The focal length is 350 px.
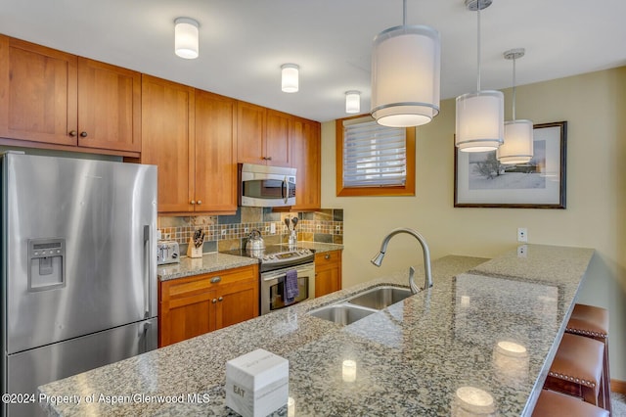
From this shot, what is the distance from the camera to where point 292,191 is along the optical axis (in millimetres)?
3650

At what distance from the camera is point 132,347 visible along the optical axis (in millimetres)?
2168

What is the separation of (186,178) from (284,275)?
1165mm

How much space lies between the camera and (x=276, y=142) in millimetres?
3582

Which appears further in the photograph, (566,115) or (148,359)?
(566,115)

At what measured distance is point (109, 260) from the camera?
2059mm

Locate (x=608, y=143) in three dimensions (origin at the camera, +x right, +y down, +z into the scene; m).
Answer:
(2.07, -0.45, 2.46)

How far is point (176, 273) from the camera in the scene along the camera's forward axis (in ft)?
7.75

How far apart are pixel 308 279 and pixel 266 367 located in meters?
2.90

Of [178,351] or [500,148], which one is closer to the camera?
[178,351]

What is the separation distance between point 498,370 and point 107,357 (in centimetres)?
213

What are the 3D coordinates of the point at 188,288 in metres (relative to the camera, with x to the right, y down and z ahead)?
(-0.87, 0.56, 2.46)

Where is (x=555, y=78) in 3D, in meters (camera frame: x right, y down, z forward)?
(1.82, -0.97, 2.65)

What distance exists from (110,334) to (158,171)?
3.83 feet

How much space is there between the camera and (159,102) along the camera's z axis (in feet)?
8.72

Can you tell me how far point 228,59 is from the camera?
229cm

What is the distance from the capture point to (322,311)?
1.68 metres

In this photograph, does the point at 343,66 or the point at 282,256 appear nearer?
the point at 343,66

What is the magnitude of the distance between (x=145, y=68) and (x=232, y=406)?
2.51 metres

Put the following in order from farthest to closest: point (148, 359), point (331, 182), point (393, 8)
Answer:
point (331, 182), point (393, 8), point (148, 359)

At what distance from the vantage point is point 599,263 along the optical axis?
8.20 ft

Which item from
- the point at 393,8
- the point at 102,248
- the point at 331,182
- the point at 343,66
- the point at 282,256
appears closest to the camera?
the point at 393,8

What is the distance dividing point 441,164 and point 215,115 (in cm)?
206
